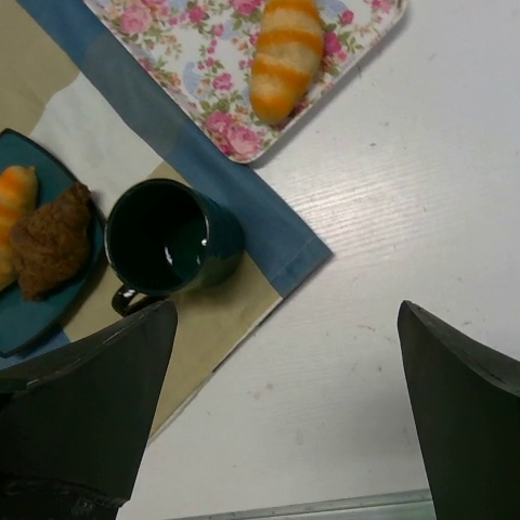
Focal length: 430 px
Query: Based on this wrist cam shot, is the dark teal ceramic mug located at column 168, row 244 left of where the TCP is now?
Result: yes
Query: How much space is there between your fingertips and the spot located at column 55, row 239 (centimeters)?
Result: 31.6 cm
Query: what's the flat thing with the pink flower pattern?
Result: a floral tray
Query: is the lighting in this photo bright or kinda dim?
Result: kinda dim
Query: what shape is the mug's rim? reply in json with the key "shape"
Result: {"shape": "round"}
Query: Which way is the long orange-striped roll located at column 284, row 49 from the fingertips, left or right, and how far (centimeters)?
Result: left by 1.2 cm
